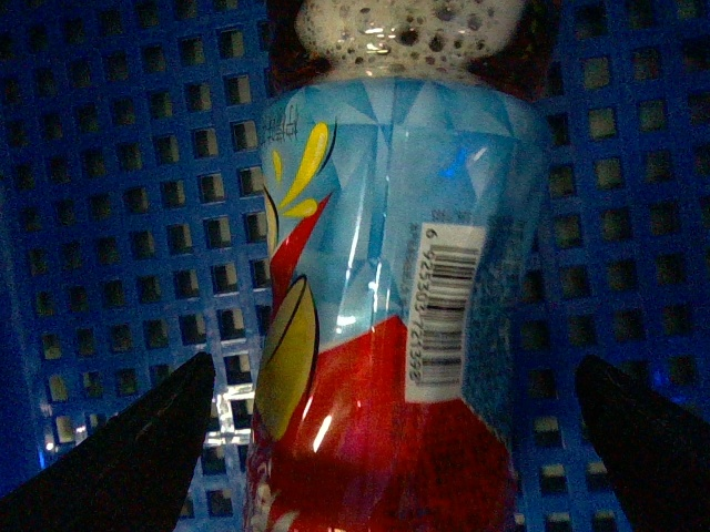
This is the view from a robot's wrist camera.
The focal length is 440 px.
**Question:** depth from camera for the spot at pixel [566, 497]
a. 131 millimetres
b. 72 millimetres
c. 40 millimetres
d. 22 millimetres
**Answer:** a

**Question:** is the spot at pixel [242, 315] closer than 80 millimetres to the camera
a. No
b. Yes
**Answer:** a

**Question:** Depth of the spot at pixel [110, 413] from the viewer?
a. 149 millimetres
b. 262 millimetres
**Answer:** a

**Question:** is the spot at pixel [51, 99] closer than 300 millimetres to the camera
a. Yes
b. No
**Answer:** a

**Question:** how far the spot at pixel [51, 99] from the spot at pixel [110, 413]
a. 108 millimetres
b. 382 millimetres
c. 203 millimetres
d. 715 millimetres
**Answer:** a

